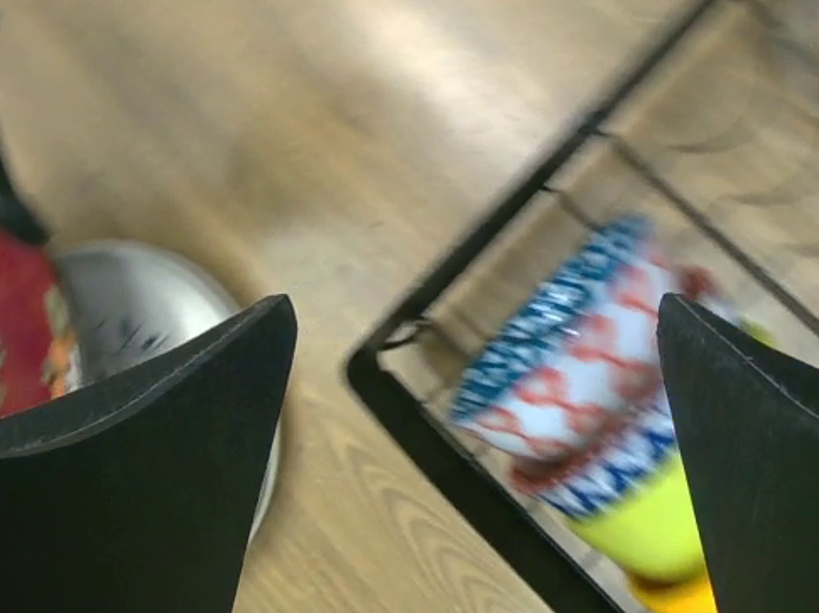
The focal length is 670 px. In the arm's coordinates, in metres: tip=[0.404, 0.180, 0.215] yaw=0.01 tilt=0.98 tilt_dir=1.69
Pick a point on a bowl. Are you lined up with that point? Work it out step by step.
Bowl: pixel (569, 358)
Spot straight below the gripper: (550, 298)
Offset right in the image ≈ 0.016 m
Offset up in the image ≈ -0.019 m
Image right, in the arm's axes = (cos(yaw), sin(yaw)) = (cos(0.01), sin(0.01)) = (1.000, 0.010)
Image up, in the arm's axes = (-sin(yaw), cos(yaw)) = (-0.010, 1.000)
Move = offset right · image right + offset up · image up = 0.016 · (1.000, 0.010) + (-0.019) · (-0.010, 1.000) = (0.016, -0.019) m
Goal = tip + move = (0.404, 0.180) + (0.016, -0.019) = (0.420, 0.161) m
Distance to move = √(0.016² + (-0.019)²) = 0.025 m
Lined up (within 0.02 m)? 0.025 ≥ 0.02, so no
